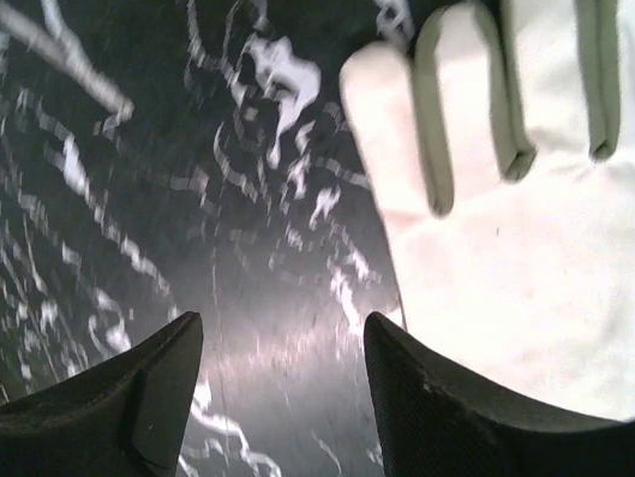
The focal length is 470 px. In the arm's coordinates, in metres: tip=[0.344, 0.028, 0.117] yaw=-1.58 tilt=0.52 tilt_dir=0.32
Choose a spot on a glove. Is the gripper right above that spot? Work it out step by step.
Glove: at (532, 244)
Going straight down, the gripper lands at: (322, 226)
Error right in the image ≈ 0.100 m
Error up in the image ≈ 0.000 m
Image right, in the arm's axes = (cos(yaw), sin(yaw)) = (cos(-1.58), sin(-1.58)) = (-0.009, -1.000)
Image up, in the arm's axes = (-sin(yaw), cos(yaw)) = (1.000, -0.009)
Move = error right × image right + error up × image up = 0.100 × (-0.009, -1.000) + 0.000 × (1.000, -0.009) = (-0.001, -0.100) m
New position = tip + move = (0.344, 0.028) + (-0.001, -0.100) = (0.343, -0.072) m
Length of the move = √((-0.001)² + (-0.100)²) = 0.100 m
Lined up (within 0.02 m)? 0.100 ≥ 0.02, so no
